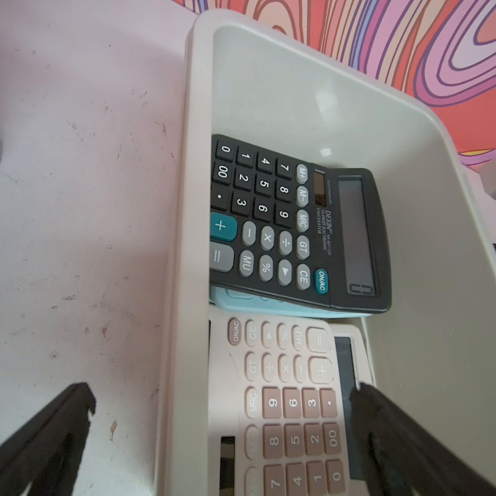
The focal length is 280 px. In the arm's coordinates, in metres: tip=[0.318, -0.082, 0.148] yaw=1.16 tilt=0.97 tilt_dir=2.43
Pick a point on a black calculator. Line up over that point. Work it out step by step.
Black calculator: at (293, 224)
Going straight down, the gripper lands at: (214, 399)
Error right in the image ≈ 0.084 m
Error up in the image ≈ 0.108 m
Image right, in the arm's axes = (cos(yaw), sin(yaw)) = (cos(1.16), sin(1.16)) = (0.399, 0.917)
Image up, in the arm's axes = (-sin(yaw), cos(yaw)) = (-0.917, 0.399)
Move = error right * image right + error up * image up = 0.084 * (0.399, 0.917) + 0.108 * (-0.917, 0.399) = (-0.066, 0.120) m
Target = tip + move = (0.318, -0.082) + (-0.066, 0.120) = (0.252, 0.038) m
Length of the move = sqrt((-0.066)^2 + 0.120^2) = 0.137 m
Lined up before moving (within 0.02 m)? 0.137 >= 0.02, so no
